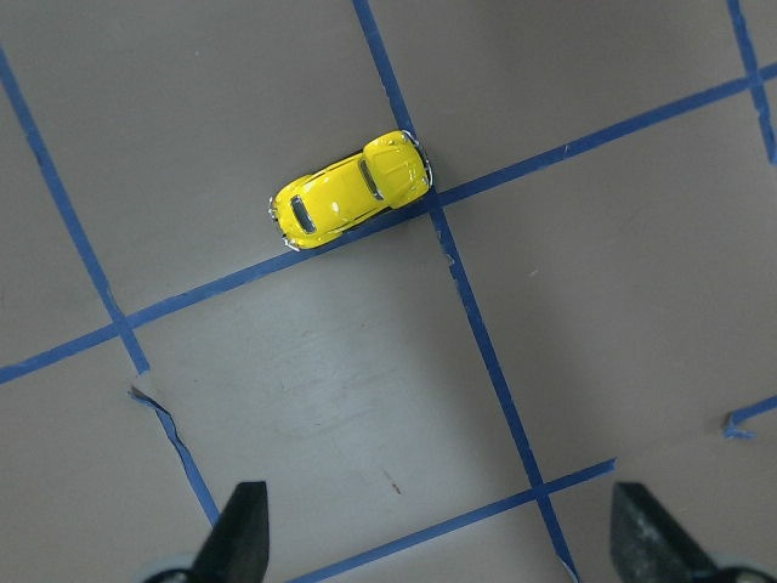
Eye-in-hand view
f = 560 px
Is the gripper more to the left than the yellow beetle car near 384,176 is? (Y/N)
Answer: N
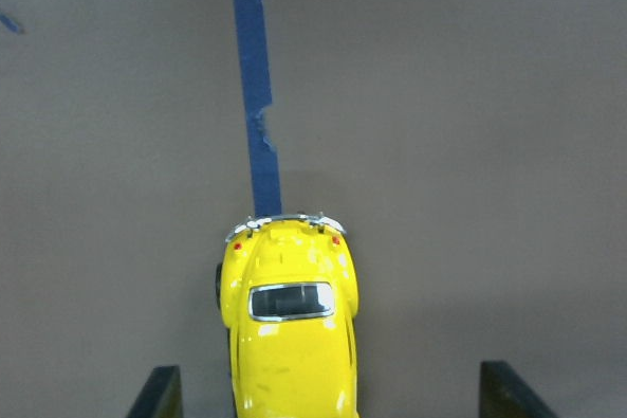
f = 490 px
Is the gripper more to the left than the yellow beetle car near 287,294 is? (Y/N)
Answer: N
